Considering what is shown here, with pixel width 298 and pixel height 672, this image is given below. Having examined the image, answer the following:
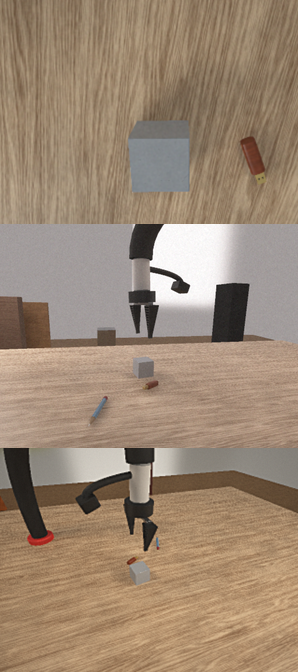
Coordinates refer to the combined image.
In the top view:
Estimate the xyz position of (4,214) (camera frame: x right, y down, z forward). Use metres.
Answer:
(-0.138, 0.102, 0.283)

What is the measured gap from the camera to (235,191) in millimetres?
249

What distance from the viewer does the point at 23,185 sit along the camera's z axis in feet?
0.892

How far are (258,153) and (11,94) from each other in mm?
214

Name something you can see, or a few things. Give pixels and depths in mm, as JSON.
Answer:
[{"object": "plug", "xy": [253, 158], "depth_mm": 224}, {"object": "cube", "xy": [159, 156], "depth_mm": 200}]

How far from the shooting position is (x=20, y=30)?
9.21 inches

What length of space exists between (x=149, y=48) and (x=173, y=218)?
163 mm

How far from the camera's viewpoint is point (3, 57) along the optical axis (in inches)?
9.50

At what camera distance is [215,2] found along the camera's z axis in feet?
0.688

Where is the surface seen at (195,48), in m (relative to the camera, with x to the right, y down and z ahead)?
(0.039, -0.050, 0.220)

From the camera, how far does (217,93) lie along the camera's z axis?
0.227 m

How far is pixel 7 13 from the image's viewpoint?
0.760 feet

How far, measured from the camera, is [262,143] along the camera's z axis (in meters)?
0.233
